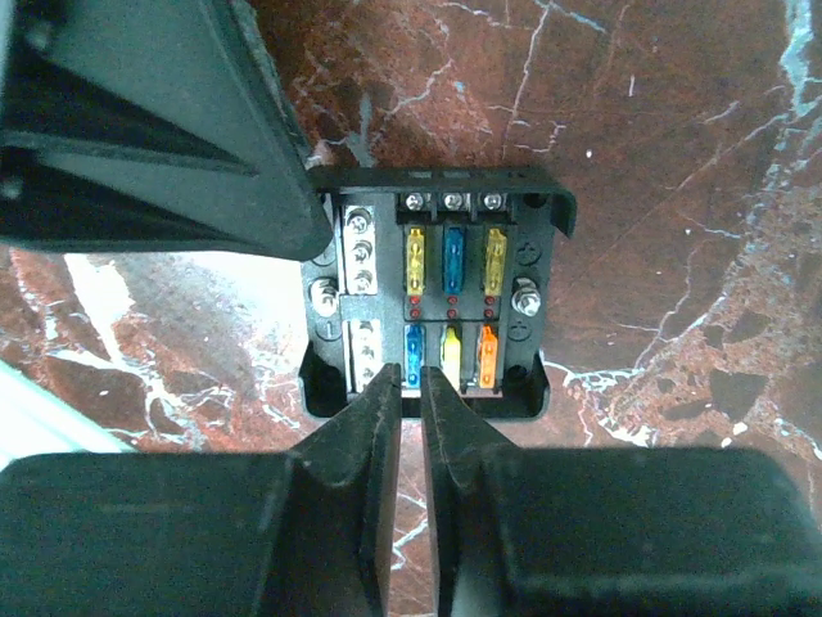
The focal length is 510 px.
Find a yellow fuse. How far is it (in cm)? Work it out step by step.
Location: (495, 251)
Edge pixels: (492, 296), (498, 229)
Apparent size = √((498 - 492)² + (296 - 229)²) = 67 px
Real size ≈ 2.1 cm
Distance from the camera = focal length × real size / apparent size = 510 × 2.1 / 67 = 16.0 cm
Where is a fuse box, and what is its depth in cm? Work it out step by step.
Location: (432, 273)
Edge pixels: (305, 291), (547, 293)
Apparent size = √((547 - 305)² + (293 - 291)²) = 242 px
Real size ≈ 8.4 cm
Distance from the camera = focal length × real size / apparent size = 510 × 8.4 / 242 = 17.7 cm
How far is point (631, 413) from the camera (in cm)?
22.0
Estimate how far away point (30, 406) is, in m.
0.221
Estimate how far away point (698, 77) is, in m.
0.159
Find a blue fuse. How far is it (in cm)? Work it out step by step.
Location: (455, 237)
Edge pixels: (454, 228), (454, 293)
Apparent size = 293 - 228 = 65 px
Real size ≈ 2.1 cm
Distance from the camera = focal length × real size / apparent size = 510 × 2.1 / 65 = 16.5 cm
